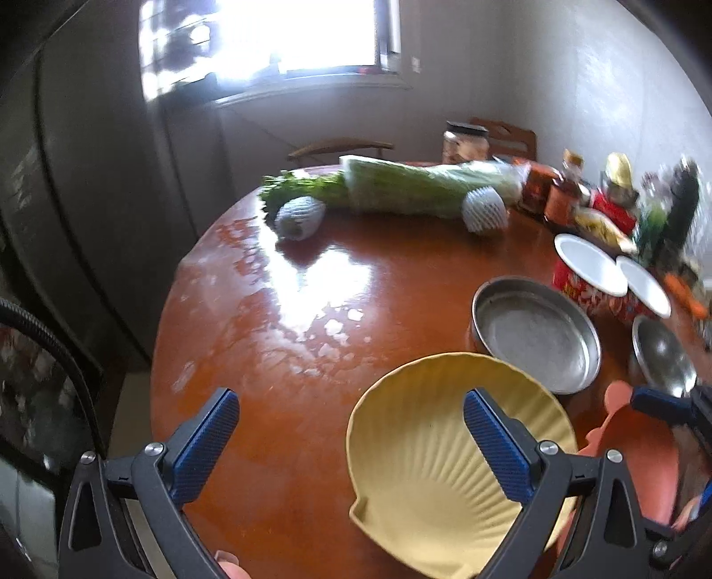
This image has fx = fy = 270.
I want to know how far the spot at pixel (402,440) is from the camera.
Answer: 15.5 cm
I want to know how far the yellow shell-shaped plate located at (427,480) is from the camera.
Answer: 13.8 cm
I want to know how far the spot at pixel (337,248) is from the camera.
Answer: 32.4 cm
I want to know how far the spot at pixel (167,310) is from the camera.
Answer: 25.6 cm
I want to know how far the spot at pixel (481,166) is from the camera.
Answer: 37.1 cm
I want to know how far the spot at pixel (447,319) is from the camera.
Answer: 23.7 cm
